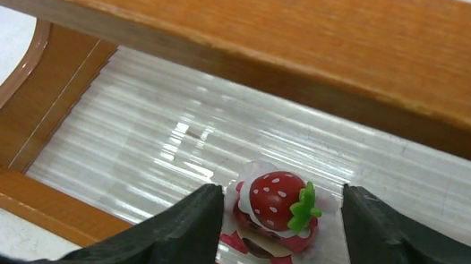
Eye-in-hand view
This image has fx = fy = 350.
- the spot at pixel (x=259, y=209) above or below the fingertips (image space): below
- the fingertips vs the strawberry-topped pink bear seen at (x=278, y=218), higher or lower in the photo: higher
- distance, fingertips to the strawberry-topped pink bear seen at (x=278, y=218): 31 millimeters
